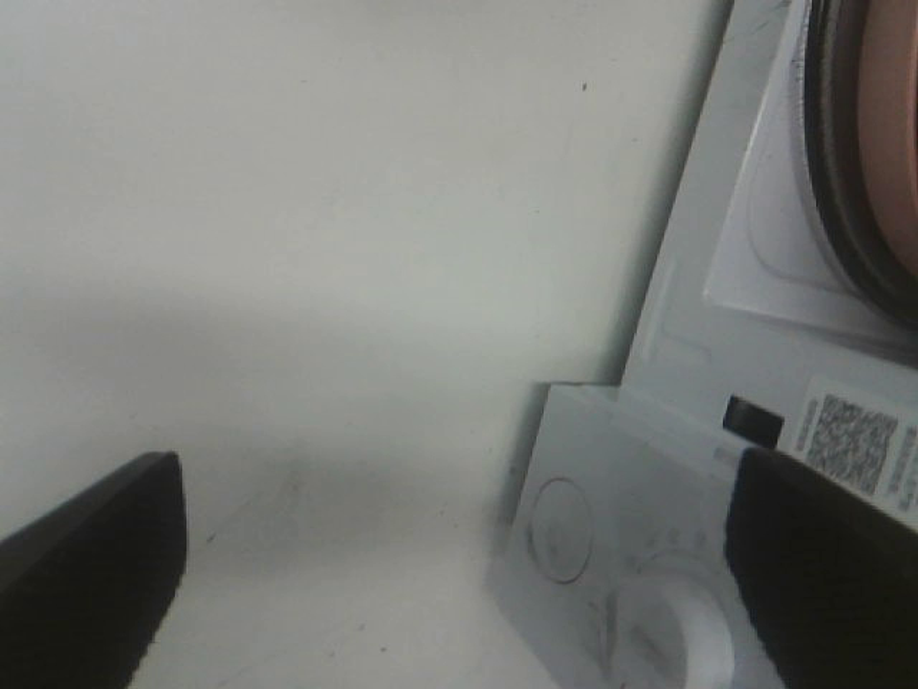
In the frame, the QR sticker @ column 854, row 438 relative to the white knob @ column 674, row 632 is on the right.
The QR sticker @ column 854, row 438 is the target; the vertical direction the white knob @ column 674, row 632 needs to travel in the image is up.
